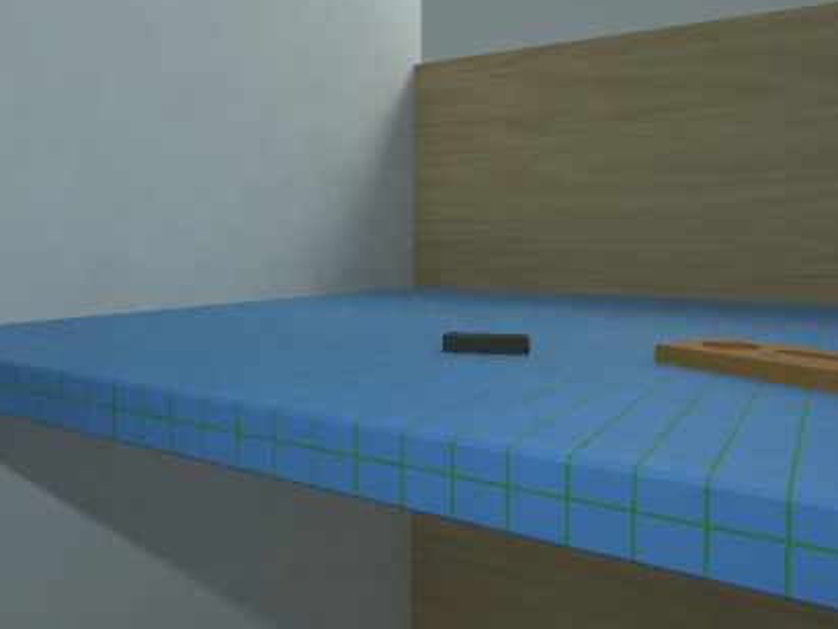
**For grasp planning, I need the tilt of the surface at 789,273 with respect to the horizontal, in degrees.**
90

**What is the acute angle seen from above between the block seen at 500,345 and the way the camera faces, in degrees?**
77

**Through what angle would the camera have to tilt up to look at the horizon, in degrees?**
6

